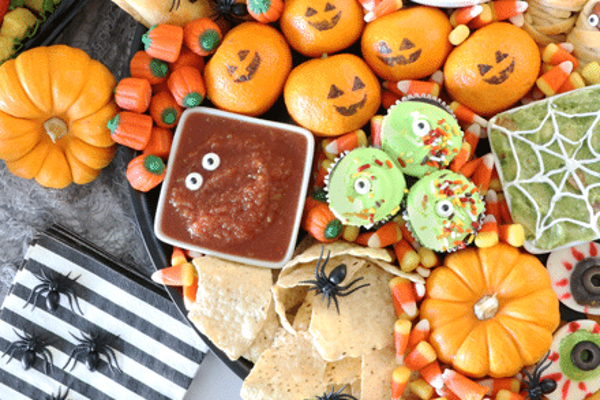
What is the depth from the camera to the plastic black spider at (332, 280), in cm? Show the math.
Opposite edges: (320, 252), (364, 287)
Physical span across the line of sight ≈ 3.3 cm
Span in the image = sqrt((364 - 320)^2 + (287 - 252)^2) = 56 px
Focal length ≈ 1100 px
Depth = focal length * physical span / span in the image = 1100 * 3.3 / 56 = 64.8 cm
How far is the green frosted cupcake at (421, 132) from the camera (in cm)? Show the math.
Opposite edges: (380, 137), (462, 137)
Physical span across the line of sight ≈ 5.0 cm
Span in the image = 462 - 380 = 82 px
Depth = focal length * physical span / span in the image = 1100 * 5.0 / 82 = 67.1 cm
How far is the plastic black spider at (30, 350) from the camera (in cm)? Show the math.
Opposite edges: (4, 351), (51, 371)
Physical span across the line of sight ≈ 3.5 cm
Span in the image = sqrt((51 - 4)^2 + (371 - 351)^2) = 51 px
Depth = focal length * physical span / span in the image = 1100 * 3.5 / 51 = 75.5 cm
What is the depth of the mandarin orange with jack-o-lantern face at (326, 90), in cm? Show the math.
Opposite edges: (283, 95), (380, 95)
Physical span across the line of sight ≈ 6.0 cm
Span in the image = 380 - 283 = 97 px
Depth = focal length * physical span / span in the image = 1100 * 6.0 / 97 = 68.0 cm
